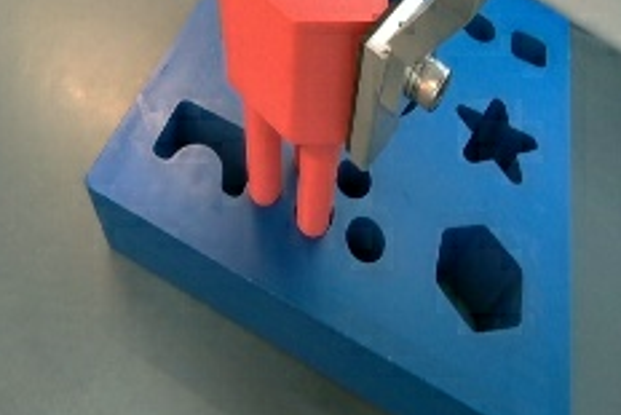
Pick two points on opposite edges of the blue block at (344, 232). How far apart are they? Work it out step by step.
Actual span ≈ 24.2 cm
Opposite edges: (105, 232), (568, 232)
Apparent span = 568 - 105 = 463 px
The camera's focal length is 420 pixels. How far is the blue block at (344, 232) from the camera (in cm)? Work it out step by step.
Depth = focal length · actual span / apparent span = 420 · 24.2 / 463 = 22.0 cm
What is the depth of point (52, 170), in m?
0.262
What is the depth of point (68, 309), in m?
0.225
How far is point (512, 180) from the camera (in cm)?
23.2
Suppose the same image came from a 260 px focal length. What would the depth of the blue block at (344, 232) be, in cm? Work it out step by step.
Depth = focal length · actual span / apparent span = 260 · 24.2 / 463 = 13.6 cm
